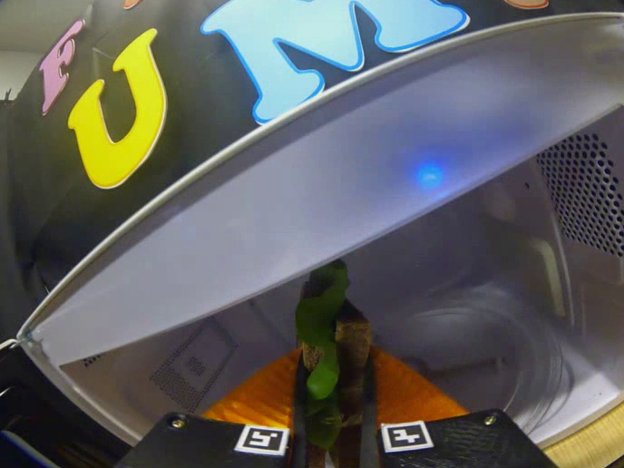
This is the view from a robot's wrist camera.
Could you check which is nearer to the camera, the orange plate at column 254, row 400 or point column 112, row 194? the orange plate at column 254, row 400
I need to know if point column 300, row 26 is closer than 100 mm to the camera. no
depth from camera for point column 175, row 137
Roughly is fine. around 41 cm
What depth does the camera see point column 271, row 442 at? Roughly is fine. around 6 cm
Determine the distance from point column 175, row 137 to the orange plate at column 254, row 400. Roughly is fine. around 44 cm
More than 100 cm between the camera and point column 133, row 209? no
